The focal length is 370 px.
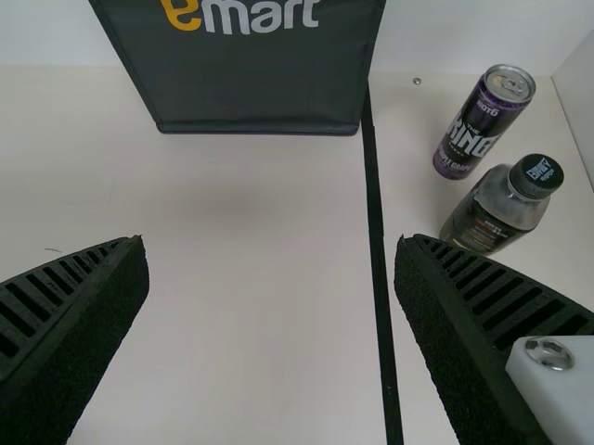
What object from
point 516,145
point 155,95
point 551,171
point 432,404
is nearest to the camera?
point 551,171

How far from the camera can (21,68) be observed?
0.581 meters

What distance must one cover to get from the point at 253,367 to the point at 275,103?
12.72 inches

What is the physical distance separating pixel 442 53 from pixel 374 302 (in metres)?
0.404

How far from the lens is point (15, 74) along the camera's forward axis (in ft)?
1.889

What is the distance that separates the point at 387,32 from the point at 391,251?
326 millimetres

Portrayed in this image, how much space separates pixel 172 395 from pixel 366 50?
1.420 ft

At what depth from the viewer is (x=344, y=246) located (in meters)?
0.462

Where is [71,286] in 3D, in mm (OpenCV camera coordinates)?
(-54, 15, 86)

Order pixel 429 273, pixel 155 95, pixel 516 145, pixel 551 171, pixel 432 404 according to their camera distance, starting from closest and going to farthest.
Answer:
pixel 429 273
pixel 551 171
pixel 432 404
pixel 155 95
pixel 516 145

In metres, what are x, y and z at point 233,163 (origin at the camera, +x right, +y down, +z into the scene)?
(-0.090, -0.082, 0.511)

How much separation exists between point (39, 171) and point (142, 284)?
0.505 m

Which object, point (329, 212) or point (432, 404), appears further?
point (329, 212)

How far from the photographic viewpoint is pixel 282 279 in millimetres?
442

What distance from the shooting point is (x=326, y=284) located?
44.1 cm

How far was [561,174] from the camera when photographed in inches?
12.53

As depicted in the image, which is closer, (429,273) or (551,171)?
(429,273)

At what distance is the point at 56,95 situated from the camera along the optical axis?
55.8 centimetres

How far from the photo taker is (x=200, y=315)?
1.386 ft

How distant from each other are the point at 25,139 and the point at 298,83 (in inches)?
16.01

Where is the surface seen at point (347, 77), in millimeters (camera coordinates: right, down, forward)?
(60, -174, 437)

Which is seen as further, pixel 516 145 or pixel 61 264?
pixel 516 145

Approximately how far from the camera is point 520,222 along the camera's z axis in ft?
1.130
